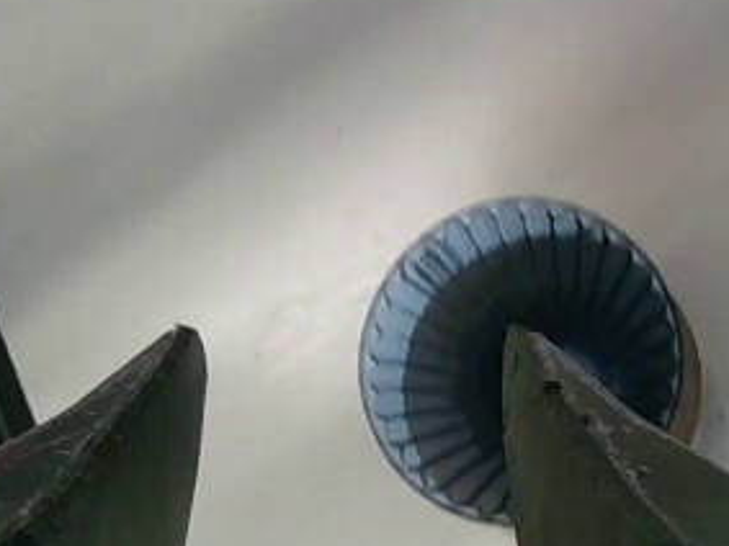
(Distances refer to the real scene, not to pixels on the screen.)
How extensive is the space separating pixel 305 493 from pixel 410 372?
0.576 feet

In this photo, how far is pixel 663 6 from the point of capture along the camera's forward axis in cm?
47.1

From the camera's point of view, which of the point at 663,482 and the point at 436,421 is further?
the point at 436,421

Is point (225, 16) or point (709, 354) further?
point (225, 16)

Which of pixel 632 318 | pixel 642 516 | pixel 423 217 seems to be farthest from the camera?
pixel 423 217

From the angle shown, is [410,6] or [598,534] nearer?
[598,534]

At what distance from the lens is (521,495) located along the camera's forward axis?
0.131m

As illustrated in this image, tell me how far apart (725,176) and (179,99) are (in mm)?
293

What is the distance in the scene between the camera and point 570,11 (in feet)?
1.602

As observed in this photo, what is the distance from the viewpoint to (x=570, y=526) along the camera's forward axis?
10.3cm

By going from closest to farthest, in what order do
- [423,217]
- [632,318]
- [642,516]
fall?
[642,516] → [632,318] → [423,217]

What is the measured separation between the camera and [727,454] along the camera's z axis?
0.414 m

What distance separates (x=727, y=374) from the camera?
42.1 centimetres

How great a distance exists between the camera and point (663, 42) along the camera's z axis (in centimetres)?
46.7

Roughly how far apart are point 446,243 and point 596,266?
46 mm

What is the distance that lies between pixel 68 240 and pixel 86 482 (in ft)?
1.629

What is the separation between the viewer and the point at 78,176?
1.878ft

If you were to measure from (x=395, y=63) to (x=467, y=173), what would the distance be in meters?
0.075

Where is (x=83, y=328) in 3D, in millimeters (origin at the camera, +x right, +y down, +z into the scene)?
(-150, 29, 546)

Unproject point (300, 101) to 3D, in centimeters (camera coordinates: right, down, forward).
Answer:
(-3.4, -9.1, 53.1)

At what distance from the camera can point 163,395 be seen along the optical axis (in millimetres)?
117

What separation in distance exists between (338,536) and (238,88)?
9.51 inches

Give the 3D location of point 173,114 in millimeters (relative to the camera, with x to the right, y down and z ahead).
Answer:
(-106, -88, 559)
